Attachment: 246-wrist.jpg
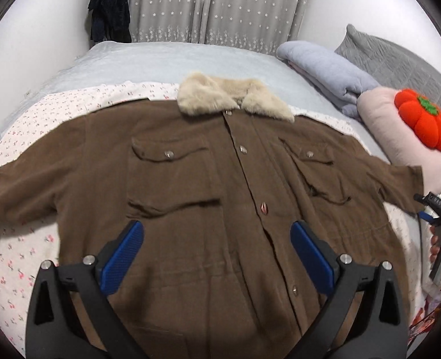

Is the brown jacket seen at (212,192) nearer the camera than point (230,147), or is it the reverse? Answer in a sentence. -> It looks like the brown jacket seen at (212,192) is nearer.
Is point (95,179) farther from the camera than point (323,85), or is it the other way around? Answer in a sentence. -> The more distant is point (323,85).
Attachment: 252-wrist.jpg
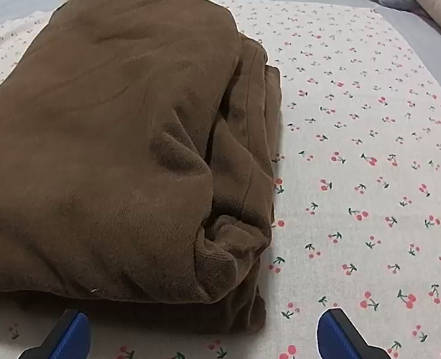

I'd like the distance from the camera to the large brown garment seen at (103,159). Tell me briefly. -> 21.7 centimetres, roughly.
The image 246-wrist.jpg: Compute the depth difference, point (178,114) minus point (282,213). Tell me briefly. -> 9.3 centimetres farther.
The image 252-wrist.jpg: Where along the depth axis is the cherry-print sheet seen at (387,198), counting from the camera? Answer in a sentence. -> The depth is 29.5 centimetres.
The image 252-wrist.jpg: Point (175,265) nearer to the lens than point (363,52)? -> yes
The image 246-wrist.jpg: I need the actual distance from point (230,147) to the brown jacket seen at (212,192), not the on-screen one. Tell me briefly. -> Around 9.9 centimetres, point to point.
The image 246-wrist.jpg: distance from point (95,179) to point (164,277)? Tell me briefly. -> About 15.5 centimetres, straight-line.
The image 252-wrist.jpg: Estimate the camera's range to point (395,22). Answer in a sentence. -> I'd say 60.0 centimetres.
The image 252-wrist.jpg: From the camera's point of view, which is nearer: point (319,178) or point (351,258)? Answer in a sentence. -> I'd say point (351,258).
